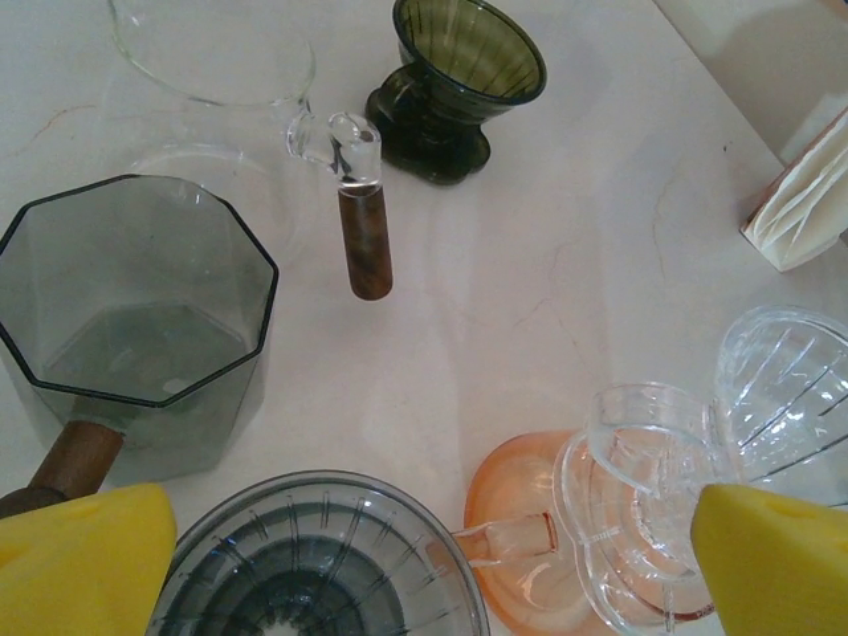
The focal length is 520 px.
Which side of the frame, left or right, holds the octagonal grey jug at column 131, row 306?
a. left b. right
a
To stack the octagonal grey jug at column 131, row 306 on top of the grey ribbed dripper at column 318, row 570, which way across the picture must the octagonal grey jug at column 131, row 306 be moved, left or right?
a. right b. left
a
